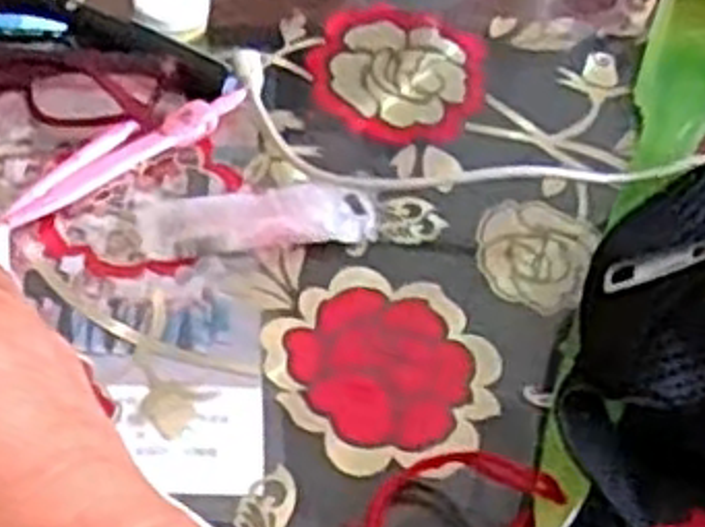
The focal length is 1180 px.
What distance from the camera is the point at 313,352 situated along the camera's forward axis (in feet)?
1.293

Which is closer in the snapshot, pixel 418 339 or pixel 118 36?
pixel 418 339

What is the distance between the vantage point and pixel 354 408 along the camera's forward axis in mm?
381

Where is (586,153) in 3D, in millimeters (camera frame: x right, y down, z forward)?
(89, -42, 467)

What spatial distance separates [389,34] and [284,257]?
5.15 inches

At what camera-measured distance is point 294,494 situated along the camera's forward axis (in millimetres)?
359

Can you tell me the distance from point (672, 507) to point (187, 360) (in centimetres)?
16.0

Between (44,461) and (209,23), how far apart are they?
0.256 metres

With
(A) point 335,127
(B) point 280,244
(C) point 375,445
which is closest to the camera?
(C) point 375,445

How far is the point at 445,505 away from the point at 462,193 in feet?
0.418

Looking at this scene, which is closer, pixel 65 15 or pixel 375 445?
pixel 375 445

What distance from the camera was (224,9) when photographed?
0.497 m

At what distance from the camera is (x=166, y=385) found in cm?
37.9

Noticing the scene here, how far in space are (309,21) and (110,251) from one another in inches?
5.86

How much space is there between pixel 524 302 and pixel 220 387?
4.53 inches

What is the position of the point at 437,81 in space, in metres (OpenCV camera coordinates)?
(0.034, -0.074, 0.488)

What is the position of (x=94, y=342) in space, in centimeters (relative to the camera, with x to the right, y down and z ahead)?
(-8.6, 2.6, 38.7)

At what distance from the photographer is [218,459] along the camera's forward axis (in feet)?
1.197

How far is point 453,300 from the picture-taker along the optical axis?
0.417 meters

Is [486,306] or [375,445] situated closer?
[375,445]

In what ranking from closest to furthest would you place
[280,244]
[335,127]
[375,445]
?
[375,445], [280,244], [335,127]

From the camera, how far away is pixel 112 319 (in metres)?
0.394

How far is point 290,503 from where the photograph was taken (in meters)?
0.358
